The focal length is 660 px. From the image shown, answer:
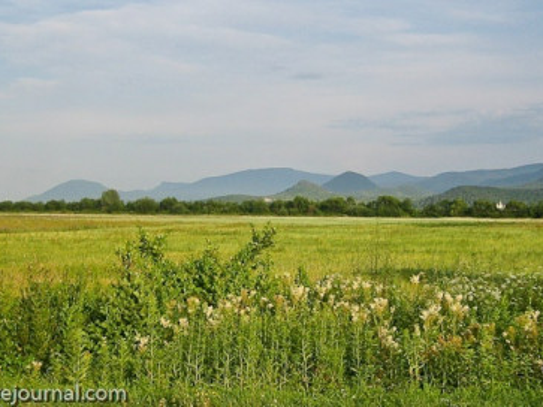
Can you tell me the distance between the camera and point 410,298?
478 inches

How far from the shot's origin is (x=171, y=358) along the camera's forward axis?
29.7 ft

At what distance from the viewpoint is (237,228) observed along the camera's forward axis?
197 ft

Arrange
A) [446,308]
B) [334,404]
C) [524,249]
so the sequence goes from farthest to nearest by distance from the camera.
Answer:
1. [524,249]
2. [446,308]
3. [334,404]

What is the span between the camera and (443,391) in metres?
8.07

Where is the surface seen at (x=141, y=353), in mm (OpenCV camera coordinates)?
(-1794, 2079, 9216)

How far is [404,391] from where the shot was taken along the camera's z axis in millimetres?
7722

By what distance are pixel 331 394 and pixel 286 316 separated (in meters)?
3.02

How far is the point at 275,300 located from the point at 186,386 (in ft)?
11.6

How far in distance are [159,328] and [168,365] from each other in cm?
134

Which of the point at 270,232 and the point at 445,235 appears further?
the point at 445,235

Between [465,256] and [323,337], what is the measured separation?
709 inches

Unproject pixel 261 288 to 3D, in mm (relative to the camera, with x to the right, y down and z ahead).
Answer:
(-193, 1592, 12457)

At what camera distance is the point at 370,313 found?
10.7 metres

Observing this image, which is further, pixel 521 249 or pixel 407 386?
pixel 521 249

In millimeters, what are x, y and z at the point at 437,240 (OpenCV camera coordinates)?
(9984, 2206, 39333)

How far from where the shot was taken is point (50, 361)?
9.63 m

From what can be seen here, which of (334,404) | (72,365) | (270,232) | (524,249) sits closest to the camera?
(334,404)

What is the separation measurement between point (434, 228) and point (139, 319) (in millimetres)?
51967

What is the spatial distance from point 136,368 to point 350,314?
3.68 metres

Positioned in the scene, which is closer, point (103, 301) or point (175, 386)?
point (175, 386)

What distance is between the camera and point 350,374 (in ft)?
29.4

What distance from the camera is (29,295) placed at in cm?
1039
